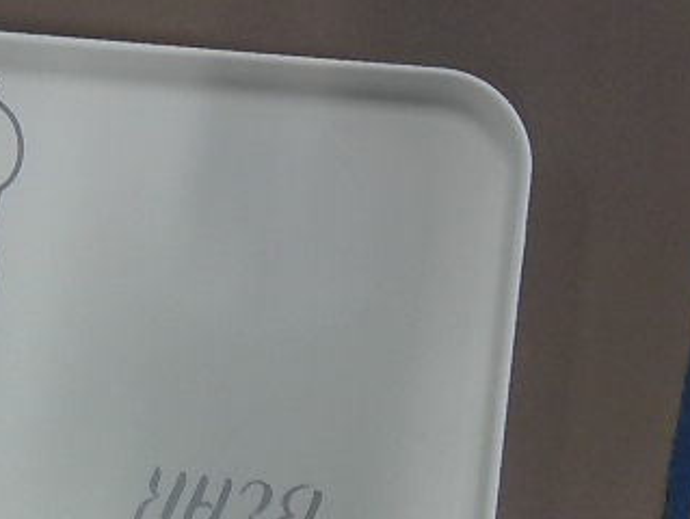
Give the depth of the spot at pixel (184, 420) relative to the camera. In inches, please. 14.1 in
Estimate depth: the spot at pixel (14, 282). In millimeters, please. 362 mm
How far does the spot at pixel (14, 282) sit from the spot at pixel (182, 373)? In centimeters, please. 7.2 cm
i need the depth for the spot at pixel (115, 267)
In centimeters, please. 36.0 cm
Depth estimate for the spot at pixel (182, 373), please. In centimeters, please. 35.8 cm
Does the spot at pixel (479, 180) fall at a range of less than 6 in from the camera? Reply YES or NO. NO
